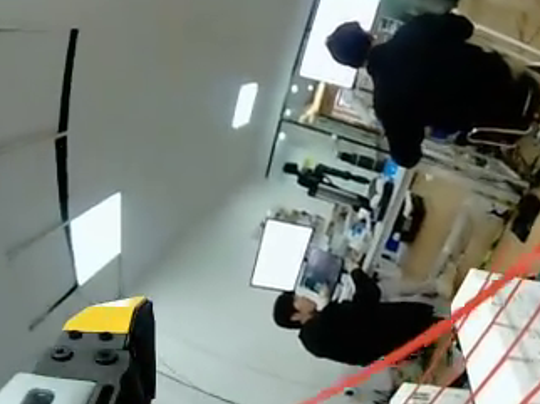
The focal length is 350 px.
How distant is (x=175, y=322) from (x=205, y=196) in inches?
73.04

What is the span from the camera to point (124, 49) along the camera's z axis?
6.832 ft

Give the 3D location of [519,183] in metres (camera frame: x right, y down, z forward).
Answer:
(1.398, -0.069, 1.647)

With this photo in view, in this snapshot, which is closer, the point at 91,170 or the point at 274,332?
the point at 91,170

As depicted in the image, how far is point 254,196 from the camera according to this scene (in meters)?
5.73

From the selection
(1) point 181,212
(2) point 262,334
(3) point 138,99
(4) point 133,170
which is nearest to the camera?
(3) point 138,99

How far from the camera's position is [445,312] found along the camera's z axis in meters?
2.01

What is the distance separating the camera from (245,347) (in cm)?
304.3

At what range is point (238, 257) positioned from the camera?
4.26m

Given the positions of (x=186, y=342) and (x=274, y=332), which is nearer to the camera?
(x=186, y=342)

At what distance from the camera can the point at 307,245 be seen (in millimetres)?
2611

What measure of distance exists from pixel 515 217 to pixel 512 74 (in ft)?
2.90

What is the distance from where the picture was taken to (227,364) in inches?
111.22

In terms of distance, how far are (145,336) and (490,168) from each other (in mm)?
2273

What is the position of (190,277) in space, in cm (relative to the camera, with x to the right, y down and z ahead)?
(-89.2, 82.8, 376.7)

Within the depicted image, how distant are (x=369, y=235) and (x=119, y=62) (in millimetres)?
1958

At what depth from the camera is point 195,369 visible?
270.9cm

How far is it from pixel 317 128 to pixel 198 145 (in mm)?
2544

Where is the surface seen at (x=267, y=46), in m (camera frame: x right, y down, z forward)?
(-0.098, -2.072, 4.443)

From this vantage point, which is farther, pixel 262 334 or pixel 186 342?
pixel 262 334

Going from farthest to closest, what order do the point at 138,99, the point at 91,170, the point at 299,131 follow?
the point at 299,131
the point at 138,99
the point at 91,170

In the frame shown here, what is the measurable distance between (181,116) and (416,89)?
2.48m

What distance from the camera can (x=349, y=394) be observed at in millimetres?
2667
